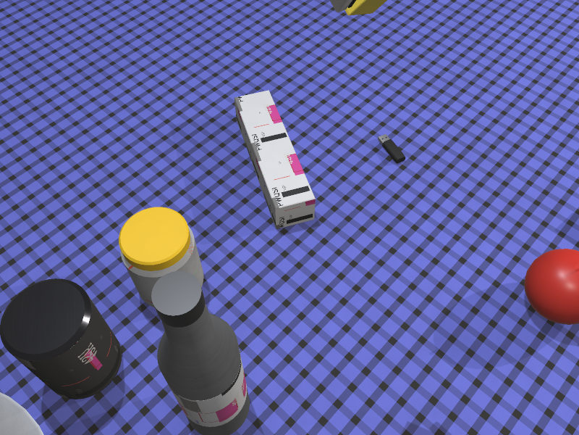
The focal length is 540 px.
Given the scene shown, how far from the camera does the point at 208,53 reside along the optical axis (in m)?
0.81

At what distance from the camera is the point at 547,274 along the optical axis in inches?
20.82

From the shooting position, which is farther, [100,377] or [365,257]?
[365,257]

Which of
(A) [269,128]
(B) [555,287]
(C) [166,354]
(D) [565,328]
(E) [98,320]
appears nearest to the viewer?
(C) [166,354]

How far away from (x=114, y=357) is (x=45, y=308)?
0.09 metres

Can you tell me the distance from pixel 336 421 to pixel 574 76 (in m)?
0.60

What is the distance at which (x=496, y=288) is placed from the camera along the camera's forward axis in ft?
1.93

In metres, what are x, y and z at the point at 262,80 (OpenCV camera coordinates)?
(-0.039, -0.195, 0.778)

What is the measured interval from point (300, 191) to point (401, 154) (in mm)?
157

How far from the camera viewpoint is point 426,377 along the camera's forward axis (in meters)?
0.53

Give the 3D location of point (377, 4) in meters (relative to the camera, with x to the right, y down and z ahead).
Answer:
(0.042, -0.102, 0.262)

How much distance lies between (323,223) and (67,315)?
0.30 m

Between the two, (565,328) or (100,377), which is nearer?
(100,377)

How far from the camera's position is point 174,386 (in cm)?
39.2

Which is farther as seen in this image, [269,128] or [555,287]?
[269,128]

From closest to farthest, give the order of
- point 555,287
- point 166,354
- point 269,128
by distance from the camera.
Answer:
point 166,354, point 555,287, point 269,128

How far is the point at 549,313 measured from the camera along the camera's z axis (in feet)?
1.75

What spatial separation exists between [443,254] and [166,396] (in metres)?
0.33

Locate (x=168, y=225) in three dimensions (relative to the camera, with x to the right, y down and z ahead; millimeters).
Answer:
(-116, 7, 520)

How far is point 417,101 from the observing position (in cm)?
75.3

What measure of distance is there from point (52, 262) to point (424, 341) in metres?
0.41

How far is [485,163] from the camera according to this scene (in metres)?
0.69

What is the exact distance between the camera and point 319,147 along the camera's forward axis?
27.74 inches
